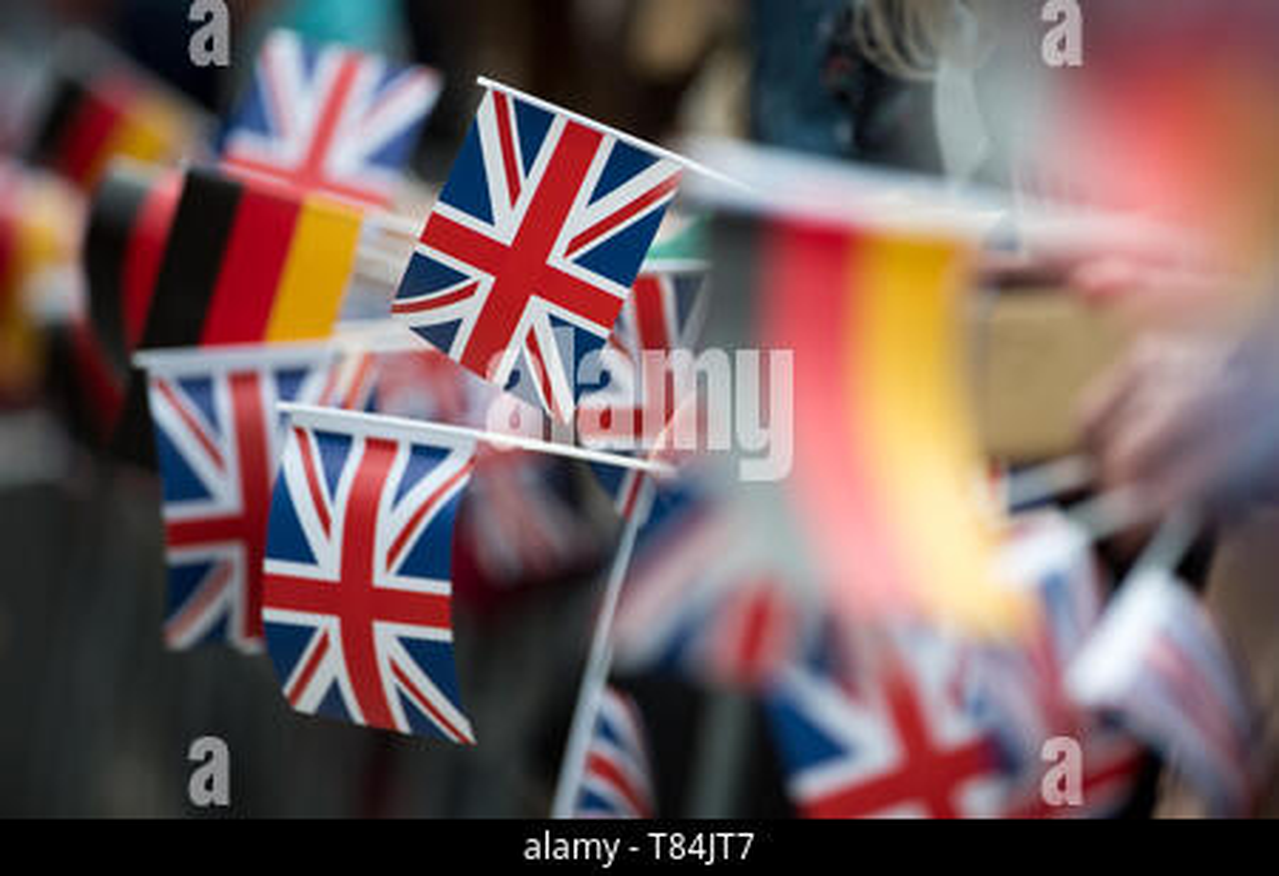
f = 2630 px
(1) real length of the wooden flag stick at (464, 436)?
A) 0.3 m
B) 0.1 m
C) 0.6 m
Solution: A
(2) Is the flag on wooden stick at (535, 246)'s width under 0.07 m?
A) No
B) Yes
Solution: A
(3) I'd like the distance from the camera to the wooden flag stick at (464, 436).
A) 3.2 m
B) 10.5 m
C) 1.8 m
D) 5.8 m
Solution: C
